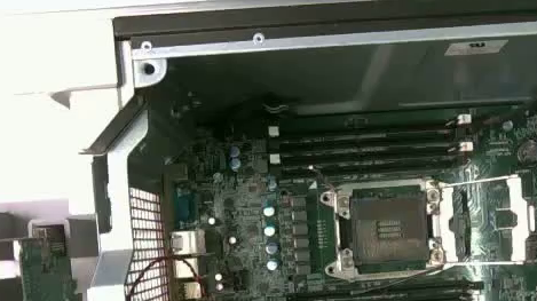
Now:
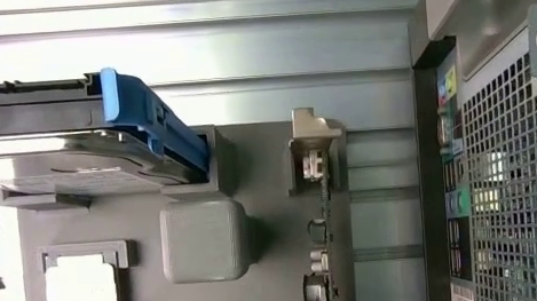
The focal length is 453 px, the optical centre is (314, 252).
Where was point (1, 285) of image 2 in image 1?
out of view
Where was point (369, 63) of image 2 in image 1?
hidden
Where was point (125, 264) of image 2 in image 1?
out of view
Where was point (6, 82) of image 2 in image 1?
out of view
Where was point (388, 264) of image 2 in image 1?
out of view
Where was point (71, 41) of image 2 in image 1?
out of view
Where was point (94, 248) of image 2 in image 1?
out of view
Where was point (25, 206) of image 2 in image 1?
out of view
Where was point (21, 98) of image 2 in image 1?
out of view
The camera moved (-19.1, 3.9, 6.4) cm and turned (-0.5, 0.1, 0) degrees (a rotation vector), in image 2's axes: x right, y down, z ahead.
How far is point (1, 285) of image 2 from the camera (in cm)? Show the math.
In image 1: out of view, so can't triangulate
Depth by eye ≈ 30.3 cm
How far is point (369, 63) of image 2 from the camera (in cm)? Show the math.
In image 1: hidden, so can't triangulate
Depth by eye ≈ 29.7 cm
